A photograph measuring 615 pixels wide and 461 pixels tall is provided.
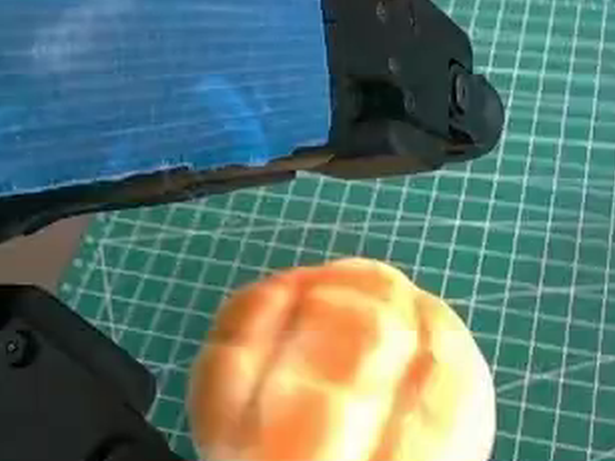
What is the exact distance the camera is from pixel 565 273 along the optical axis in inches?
9.37

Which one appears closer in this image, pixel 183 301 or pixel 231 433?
pixel 231 433

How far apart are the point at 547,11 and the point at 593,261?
0.11 m

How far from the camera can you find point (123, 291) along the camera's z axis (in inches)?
10.09

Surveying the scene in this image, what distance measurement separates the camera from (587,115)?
10.61 inches

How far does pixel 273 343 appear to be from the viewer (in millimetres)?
185

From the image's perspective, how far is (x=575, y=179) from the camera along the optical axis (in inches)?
10.07

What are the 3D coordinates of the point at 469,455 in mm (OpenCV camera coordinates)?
(39, 54, 184)

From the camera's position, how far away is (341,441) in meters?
0.17

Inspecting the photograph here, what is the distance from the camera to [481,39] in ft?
0.97

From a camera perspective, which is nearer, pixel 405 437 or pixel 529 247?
pixel 405 437

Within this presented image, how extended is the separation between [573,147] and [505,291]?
0.199 feet

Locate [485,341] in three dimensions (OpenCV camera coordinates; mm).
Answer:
(53, 33, 229)

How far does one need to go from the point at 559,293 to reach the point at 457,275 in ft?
0.10

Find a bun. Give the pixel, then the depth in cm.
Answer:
(341, 395), 17.6 cm

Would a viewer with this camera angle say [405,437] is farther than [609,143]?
No

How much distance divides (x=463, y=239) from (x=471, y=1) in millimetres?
109

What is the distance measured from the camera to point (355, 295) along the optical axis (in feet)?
0.62
